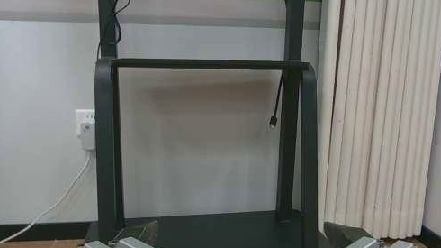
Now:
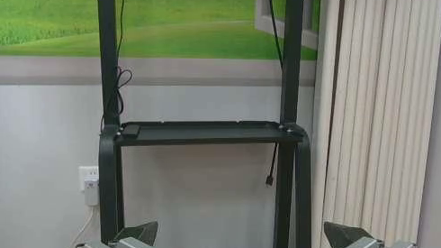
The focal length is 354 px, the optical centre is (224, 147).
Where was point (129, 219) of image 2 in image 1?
[127, 171]
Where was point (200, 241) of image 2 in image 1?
[201, 192]
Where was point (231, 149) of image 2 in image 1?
[233, 94]
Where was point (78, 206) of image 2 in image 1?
[74, 153]
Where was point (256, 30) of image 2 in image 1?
out of view
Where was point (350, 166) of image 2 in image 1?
[357, 108]
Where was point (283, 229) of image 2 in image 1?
[287, 176]
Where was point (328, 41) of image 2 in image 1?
out of view
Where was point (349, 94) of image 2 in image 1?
[356, 30]
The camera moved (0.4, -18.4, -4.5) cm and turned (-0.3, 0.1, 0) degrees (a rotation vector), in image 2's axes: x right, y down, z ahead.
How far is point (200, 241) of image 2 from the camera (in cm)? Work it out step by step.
Same point in image 1: (201, 192)
Lens distortion: small
Without the rotation = (201, 192) rotated by (0.3, -0.1, 0) degrees = (200, 190)
Shift in y = 190 - 241 = -51 px
Pixels from centre = 190 - 147 = 43 px
Depth = (focal length · move down - pixels from centre · move ahead) / shift = (354 · (-18.4) - 43 · (-4.5)) / (-51) = (-6513.6 - (-193.5)) / (-51) = -6320.1 / (-51) = 123.9 cm
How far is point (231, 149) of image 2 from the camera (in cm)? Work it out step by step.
Same point in image 1: (233, 94)
Lens distortion: small
Without the rotation = (233, 94) rotated by (0.3, -0.1, 0) degrees = (232, 92)
Shift in y = 92 - 149 = -57 px
Pixels from centre = 92 - 147 = -55 px
Depth = (focal length · move down - pixels from centre · move ahead) / shift = (354 · (-18.4) - (-55) · (-4.5)) / (-57) = (-6513.6 - 247.5) / (-57) = -6761.1 / (-57) = 118.6 cm
